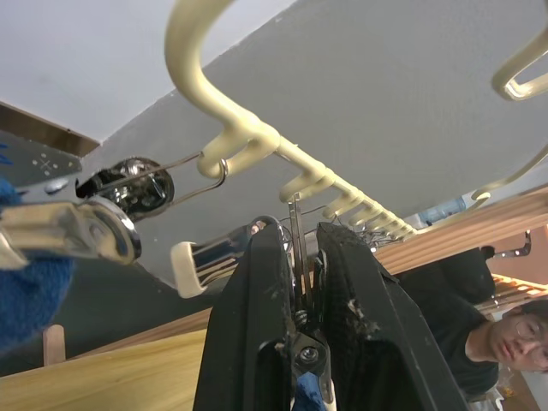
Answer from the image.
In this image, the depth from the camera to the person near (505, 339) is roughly 90.4 centimetres.
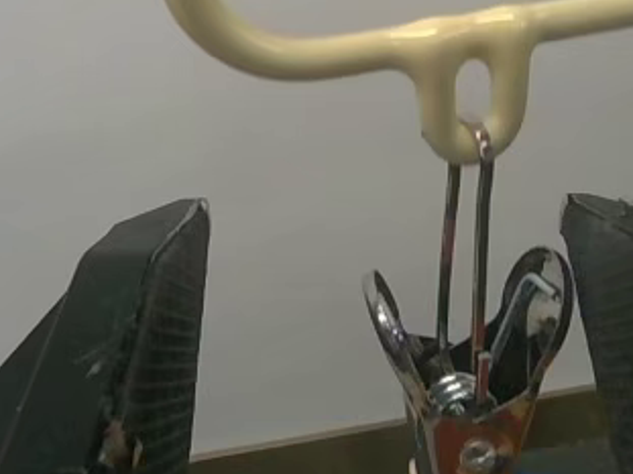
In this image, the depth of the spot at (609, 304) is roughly 9.2 centimetres.
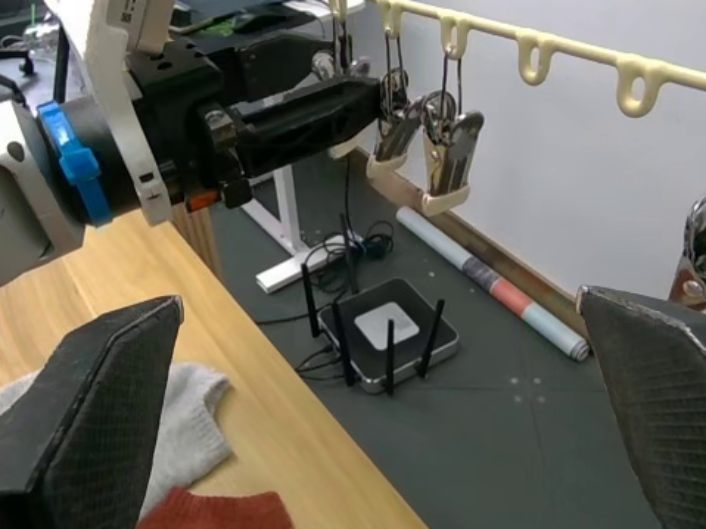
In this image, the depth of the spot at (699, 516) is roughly 7.5 centimetres.
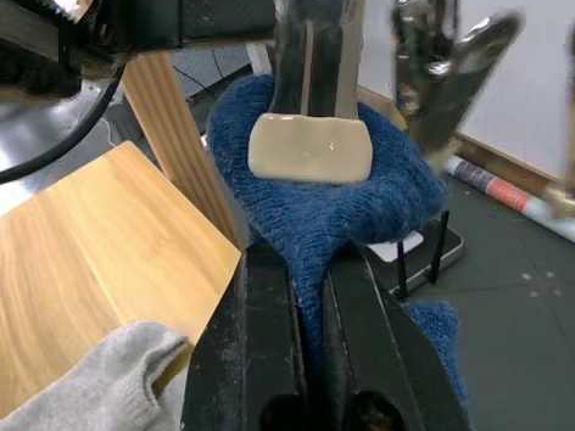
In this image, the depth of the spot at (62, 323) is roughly 37.2 centimetres.
